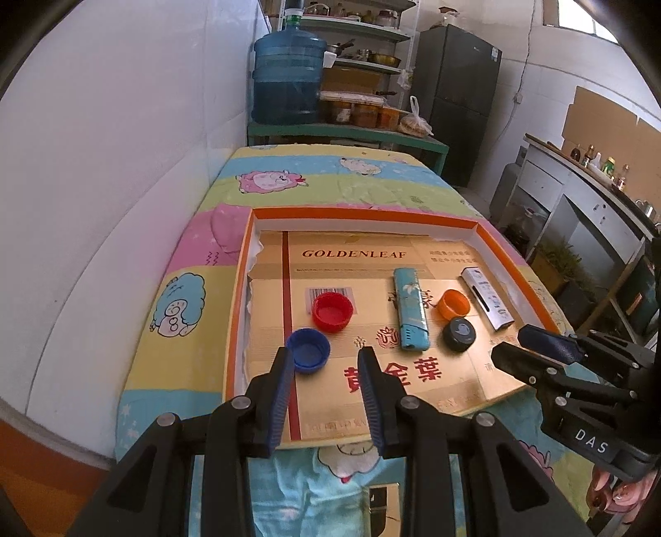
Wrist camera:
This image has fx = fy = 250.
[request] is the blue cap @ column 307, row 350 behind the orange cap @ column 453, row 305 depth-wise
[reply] No.
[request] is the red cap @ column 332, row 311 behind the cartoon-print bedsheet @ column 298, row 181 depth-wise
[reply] No.
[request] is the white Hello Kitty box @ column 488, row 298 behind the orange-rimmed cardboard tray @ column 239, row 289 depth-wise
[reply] Yes.
